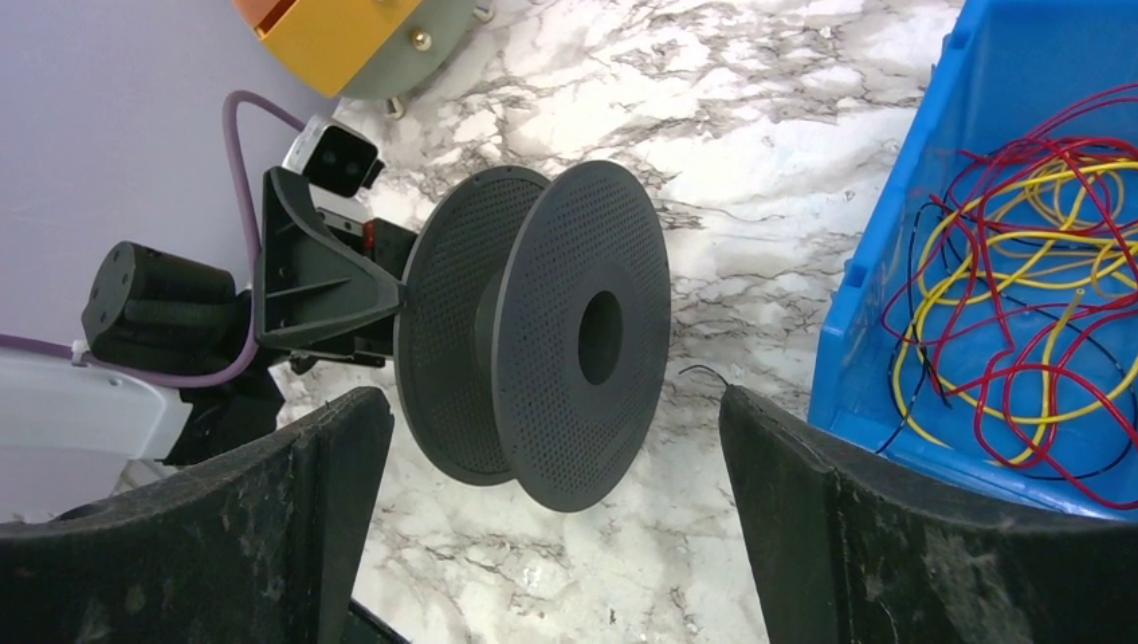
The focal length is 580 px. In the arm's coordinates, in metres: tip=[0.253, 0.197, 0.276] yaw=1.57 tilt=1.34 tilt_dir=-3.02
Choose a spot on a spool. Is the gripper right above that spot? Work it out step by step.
Spool: pixel (564, 337)
Spot straight below the gripper: (757, 514)
Error right in the picture ≈ -0.037 m
Error up in the picture ≈ 0.055 m
Picture right, in the arm's axes = (cos(yaw), sin(yaw)) = (cos(1.57), sin(1.57)) = (0.001, 1.000)
Picture up, in the arm's axes = (-sin(yaw), cos(yaw)) = (-1.000, 0.001)
Move = error right * picture right + error up * picture up = -0.037 * (0.001, 1.000) + 0.055 * (-1.000, 0.001) = (-0.055, -0.037) m
Goal = tip + move = (0.253, 0.197) + (-0.055, -0.037) = (0.198, 0.160) m
Length of the move = sqrt((-0.055)^2 + (-0.037)^2) = 0.066 m
Lined up (within 0.02 m)? 0.066 >= 0.02, so no
